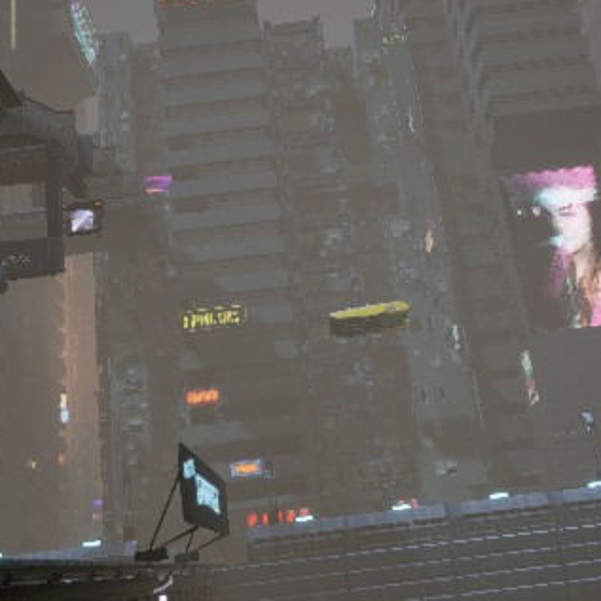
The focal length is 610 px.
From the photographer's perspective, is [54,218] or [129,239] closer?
[54,218]

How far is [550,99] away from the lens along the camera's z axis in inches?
2135

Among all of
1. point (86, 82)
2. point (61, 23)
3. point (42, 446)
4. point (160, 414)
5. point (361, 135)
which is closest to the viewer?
point (160, 414)

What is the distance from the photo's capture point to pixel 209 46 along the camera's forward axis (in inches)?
2348

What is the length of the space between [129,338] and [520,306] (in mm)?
31560

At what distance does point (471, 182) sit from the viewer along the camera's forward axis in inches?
2308

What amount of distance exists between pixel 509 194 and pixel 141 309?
4481 centimetres

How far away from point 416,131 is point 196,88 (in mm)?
19858

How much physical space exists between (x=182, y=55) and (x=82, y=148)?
1227 inches

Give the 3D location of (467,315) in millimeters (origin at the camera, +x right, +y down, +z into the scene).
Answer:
(15068, 1781, 55324)

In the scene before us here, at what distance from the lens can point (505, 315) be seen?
52.5 m

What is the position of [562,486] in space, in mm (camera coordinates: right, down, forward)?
(19608, 13995, 43357)

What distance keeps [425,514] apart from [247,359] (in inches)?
760

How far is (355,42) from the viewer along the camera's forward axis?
6363 centimetres

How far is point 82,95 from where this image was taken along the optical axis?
7638 centimetres

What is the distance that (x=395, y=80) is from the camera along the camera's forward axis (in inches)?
2402

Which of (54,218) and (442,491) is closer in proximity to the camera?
(54,218)

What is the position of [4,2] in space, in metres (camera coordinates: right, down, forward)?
(-30.44, -29.53, 70.12)

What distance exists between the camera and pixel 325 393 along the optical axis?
159 feet

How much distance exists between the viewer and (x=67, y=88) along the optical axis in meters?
73.8

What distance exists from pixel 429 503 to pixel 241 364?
18.0 metres

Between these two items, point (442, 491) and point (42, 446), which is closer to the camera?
point (442, 491)

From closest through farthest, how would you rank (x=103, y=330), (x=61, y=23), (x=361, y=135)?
(x=103, y=330) → (x=361, y=135) → (x=61, y=23)
